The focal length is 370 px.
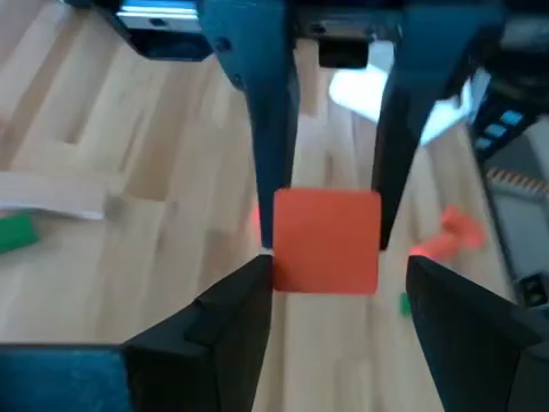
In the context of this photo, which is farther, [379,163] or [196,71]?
[196,71]

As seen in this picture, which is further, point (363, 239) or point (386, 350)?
point (386, 350)

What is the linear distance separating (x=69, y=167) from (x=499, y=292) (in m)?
0.52

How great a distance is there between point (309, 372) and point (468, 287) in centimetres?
29.9

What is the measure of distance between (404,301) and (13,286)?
1.204 ft

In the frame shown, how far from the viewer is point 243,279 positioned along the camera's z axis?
8.7 centimetres

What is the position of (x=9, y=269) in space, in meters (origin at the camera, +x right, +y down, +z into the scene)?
(-0.210, 0.051, 0.316)

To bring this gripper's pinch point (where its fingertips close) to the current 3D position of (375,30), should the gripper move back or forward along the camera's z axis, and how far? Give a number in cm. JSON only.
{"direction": "forward", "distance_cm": 2.6}

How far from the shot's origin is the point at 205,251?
373 millimetres

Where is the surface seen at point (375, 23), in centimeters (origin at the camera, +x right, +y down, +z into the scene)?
(3.7, -6.6, 13.2)

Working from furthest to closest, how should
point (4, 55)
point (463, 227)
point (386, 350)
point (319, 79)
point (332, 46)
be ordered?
point (319, 79), point (463, 227), point (4, 55), point (386, 350), point (332, 46)

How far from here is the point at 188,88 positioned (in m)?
0.47

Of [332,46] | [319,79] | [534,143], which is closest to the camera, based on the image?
[332,46]

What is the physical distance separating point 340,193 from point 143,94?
0.40 metres

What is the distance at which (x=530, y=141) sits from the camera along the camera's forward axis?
2507mm

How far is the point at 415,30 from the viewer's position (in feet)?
0.35

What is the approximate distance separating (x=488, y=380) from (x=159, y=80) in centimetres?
47.1

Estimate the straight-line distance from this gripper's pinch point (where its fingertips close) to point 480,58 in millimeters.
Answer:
84

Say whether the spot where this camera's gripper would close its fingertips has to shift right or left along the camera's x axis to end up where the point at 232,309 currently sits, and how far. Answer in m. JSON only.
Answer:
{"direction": "left", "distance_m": 0.030}

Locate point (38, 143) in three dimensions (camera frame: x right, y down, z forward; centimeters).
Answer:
(-22.3, -5.9, 37.5)

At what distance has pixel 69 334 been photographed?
0.31 m

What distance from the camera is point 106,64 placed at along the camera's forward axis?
447mm

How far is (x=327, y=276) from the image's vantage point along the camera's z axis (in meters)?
0.11

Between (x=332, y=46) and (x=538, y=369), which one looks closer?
(x=538, y=369)

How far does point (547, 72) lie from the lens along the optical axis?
14.2 centimetres

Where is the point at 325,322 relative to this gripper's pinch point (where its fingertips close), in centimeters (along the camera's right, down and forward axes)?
(3.1, 9.8, 26.5)

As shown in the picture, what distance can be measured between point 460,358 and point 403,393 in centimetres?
33.9
